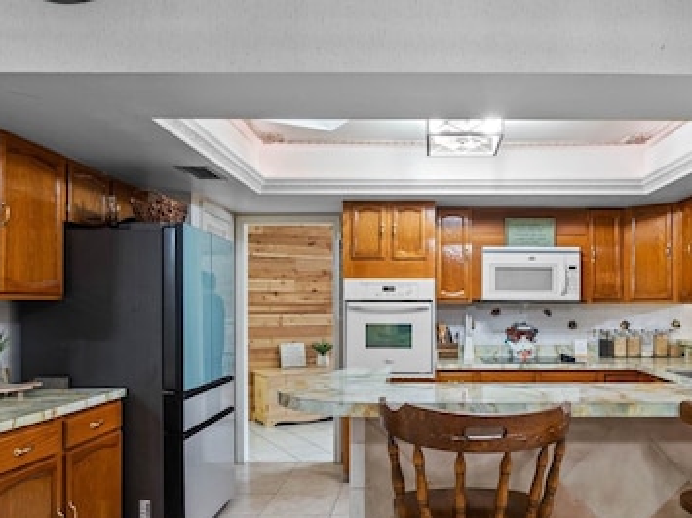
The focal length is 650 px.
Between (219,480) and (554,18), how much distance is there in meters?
3.09

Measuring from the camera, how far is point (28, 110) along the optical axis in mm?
2631

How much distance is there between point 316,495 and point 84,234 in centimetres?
218

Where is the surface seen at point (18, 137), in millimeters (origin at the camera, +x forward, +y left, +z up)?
(3038, 1396, 515)

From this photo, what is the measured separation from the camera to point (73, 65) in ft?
7.21

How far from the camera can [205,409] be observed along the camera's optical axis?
370 centimetres

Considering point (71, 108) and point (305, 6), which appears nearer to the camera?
point (305, 6)

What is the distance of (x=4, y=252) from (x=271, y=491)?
2.37 meters

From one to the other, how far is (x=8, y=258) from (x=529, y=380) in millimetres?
3145

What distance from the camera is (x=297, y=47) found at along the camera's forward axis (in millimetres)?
2117

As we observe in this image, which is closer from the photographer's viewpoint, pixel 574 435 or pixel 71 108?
pixel 574 435

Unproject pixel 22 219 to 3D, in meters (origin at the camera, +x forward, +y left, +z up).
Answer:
(3.07, 1.41, 0.17)

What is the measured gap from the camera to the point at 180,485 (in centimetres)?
337

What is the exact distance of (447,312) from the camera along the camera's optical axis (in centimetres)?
514

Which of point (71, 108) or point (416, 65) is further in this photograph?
point (71, 108)

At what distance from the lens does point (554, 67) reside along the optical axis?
2.05m

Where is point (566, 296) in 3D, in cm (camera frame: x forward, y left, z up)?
(463, -162, -28)

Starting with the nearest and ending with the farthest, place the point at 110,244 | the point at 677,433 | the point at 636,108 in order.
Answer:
1. the point at 677,433
2. the point at 636,108
3. the point at 110,244

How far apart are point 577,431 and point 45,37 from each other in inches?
82.1

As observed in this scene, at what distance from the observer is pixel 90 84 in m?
2.32

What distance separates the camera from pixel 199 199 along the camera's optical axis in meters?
4.60

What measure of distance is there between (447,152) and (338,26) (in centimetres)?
174

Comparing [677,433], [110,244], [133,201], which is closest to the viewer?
[677,433]
